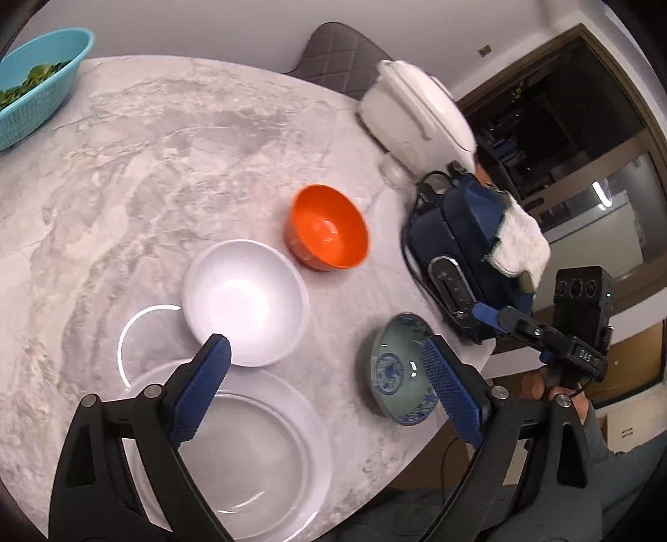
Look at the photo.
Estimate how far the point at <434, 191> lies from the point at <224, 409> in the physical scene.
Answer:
Around 55.8 centimetres.
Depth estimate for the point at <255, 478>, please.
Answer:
The point at <255, 478> sits about 19.6 centimetres away.
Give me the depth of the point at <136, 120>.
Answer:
Maybe 24.1 centimetres.
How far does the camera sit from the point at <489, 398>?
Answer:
I'd estimate 7.1 centimetres.
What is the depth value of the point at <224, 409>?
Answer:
I'd say 20.9 centimetres.
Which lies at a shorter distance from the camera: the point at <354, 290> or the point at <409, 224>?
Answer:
Looks like the point at <354, 290>.
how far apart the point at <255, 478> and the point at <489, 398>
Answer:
~24.4 centimetres
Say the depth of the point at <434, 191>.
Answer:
Approximately 52.1 centimetres.
